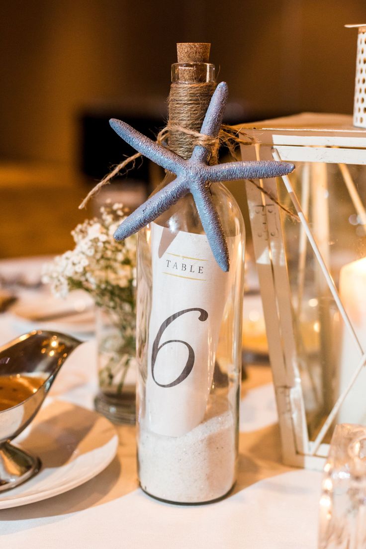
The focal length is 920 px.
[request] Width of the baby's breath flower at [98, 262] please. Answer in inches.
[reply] I'd put it at 3.4 in.
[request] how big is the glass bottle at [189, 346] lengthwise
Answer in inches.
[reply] About 11.9 in.
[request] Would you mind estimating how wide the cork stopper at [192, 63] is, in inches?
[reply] About 1.0 in across.
